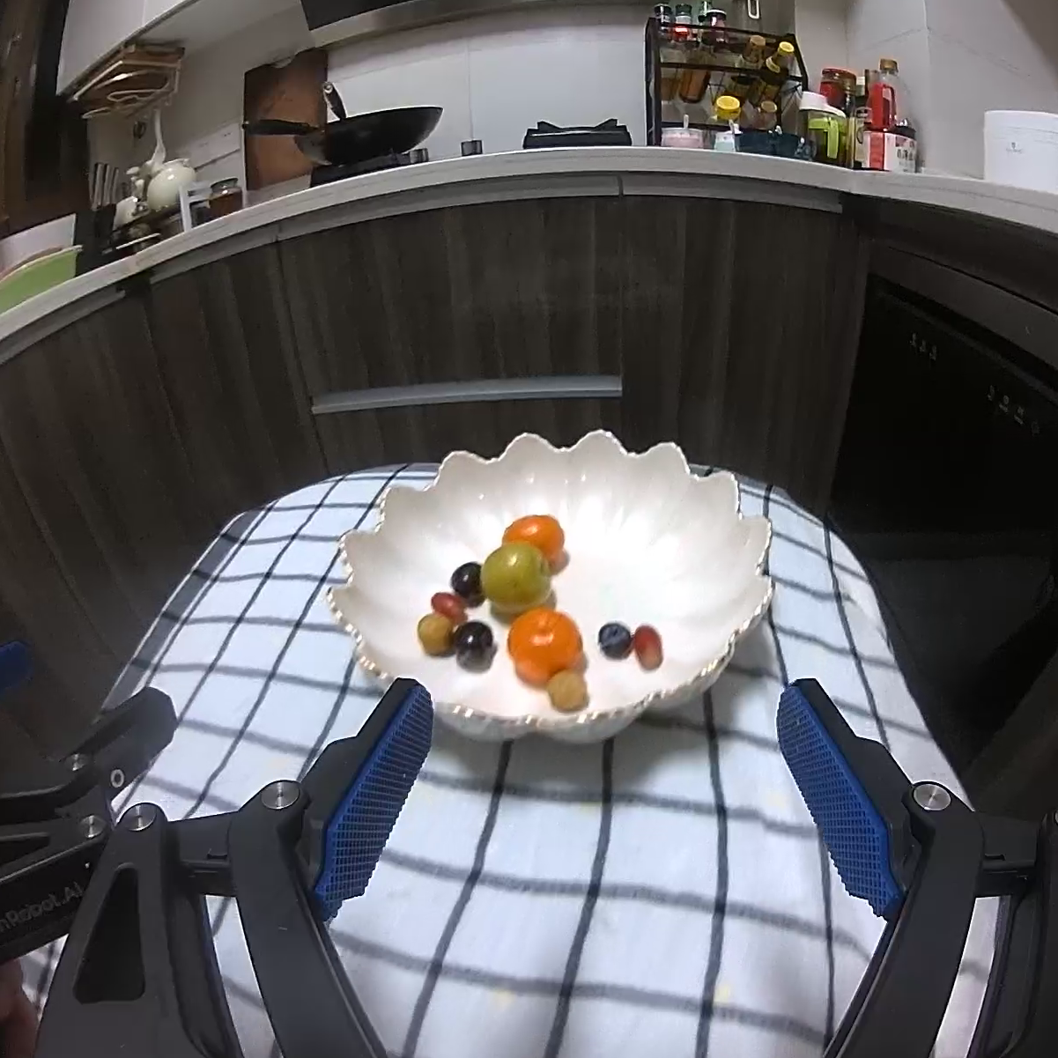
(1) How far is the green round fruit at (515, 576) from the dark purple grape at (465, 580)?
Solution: 48 millimetres
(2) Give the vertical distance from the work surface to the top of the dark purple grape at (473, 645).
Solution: 24 millimetres
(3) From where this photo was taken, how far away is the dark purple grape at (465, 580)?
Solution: 372 millimetres
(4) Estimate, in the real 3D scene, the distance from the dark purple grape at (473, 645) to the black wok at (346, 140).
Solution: 1056 millimetres
